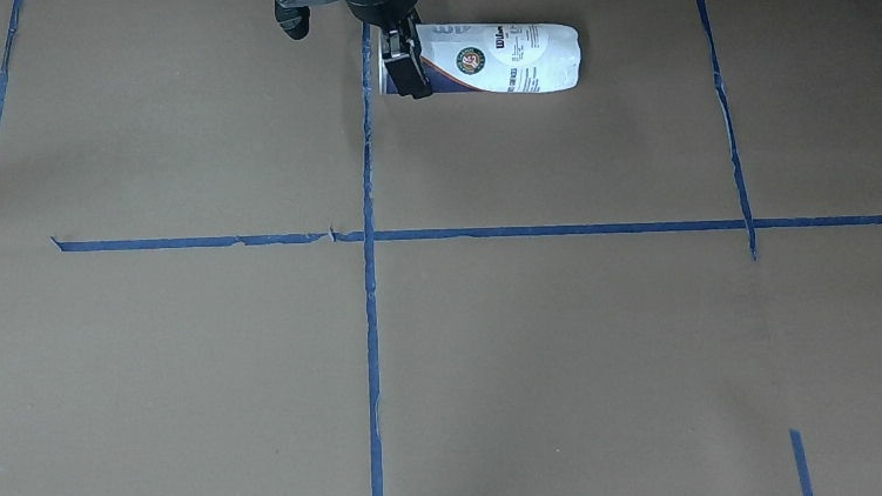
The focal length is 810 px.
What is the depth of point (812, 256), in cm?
84.7
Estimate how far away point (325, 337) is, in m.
0.79
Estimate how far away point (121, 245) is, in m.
0.82
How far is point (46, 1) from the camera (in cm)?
92.5
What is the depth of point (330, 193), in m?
0.85
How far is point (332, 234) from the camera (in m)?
0.83
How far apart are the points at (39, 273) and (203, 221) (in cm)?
16.5
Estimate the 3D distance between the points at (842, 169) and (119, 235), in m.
0.77
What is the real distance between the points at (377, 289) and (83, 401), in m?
0.29
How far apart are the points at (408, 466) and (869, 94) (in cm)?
65.8
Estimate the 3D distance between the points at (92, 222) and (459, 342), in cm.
39.1
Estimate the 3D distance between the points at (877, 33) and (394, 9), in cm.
60.4
